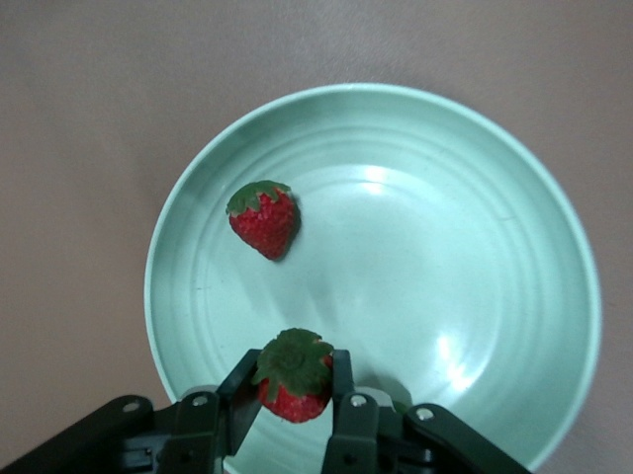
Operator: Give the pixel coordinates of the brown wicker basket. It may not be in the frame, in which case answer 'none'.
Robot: none
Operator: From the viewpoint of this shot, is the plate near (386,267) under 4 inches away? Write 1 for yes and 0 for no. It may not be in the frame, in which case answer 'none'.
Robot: 0
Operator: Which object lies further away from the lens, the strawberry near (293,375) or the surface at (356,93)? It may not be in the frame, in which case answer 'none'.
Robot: the surface at (356,93)
